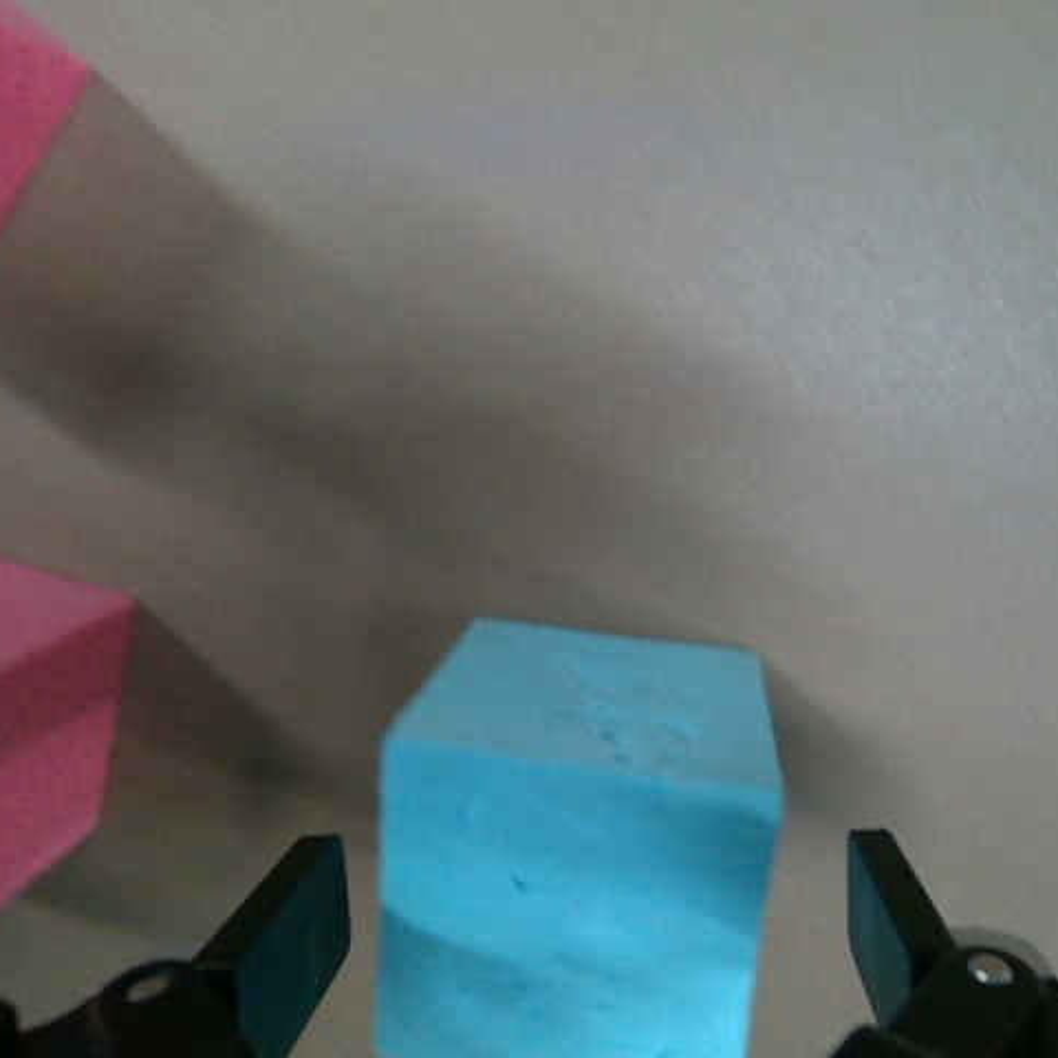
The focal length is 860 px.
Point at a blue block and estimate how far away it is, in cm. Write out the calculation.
Pixel: (585, 781)
Edges: (383, 837), (775, 845)
Span in the image = √((775 - 383)² + (845 - 837)²) = 392 px
Actual span ≈ 5.7 cm
Distance from the camera = focal length · actual span / span in the image = 860 · 5.7 / 392 = 12.5 cm
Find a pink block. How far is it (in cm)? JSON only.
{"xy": [36, 640], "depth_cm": 16.0}
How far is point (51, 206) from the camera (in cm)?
16.4
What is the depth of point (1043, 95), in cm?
15.3
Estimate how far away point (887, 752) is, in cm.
18.2
